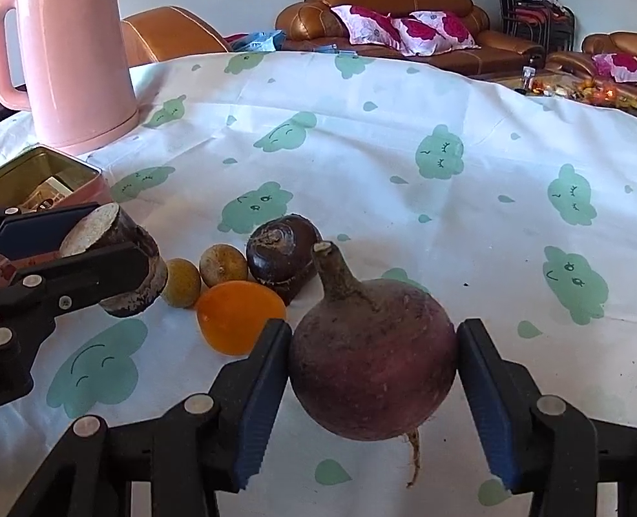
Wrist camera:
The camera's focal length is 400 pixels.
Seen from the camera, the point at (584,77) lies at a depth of 90 in.
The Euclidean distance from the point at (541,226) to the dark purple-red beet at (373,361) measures 9 in.
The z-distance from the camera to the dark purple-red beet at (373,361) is 4 in.
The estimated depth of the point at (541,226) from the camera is 10 in.
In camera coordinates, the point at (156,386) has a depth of 7 in.
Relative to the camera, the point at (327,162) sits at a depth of 13 in.
